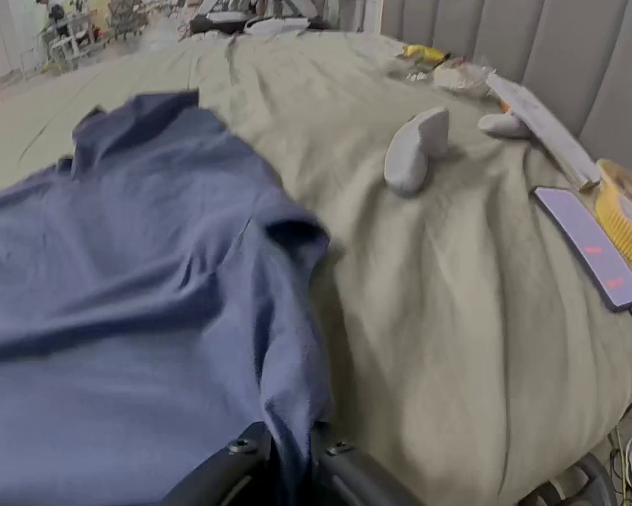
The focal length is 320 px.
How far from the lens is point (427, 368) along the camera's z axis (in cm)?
15.1

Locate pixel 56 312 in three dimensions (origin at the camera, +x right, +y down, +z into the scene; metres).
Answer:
(-0.153, 0.031, 0.143)

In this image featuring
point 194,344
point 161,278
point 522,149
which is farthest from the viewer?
point 522,149

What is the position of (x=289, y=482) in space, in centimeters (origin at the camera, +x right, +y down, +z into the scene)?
(-0.7, 7.0, 8.0)

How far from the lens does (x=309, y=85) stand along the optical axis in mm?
440

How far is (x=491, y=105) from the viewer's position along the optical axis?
0.487 m

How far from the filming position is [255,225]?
173mm

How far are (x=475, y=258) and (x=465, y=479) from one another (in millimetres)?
144

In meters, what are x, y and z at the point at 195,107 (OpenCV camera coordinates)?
(-0.137, -0.174, 0.334)

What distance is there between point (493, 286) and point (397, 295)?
68 mm

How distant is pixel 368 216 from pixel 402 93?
12.84 inches

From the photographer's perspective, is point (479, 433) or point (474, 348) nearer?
point (479, 433)

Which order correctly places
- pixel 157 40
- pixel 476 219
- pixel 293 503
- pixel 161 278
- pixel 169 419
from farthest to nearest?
pixel 157 40
pixel 476 219
pixel 161 278
pixel 169 419
pixel 293 503

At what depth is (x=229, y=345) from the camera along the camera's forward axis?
137 mm

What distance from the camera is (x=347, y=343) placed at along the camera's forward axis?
0.518ft

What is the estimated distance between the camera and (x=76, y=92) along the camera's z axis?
0.490 meters

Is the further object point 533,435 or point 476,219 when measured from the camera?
point 476,219

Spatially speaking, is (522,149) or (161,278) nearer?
(161,278)

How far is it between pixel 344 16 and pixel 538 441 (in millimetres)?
4284

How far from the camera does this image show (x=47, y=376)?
119 mm

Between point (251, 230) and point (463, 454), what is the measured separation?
0.157m

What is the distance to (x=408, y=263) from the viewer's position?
0.203m

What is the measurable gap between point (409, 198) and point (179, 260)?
183 mm
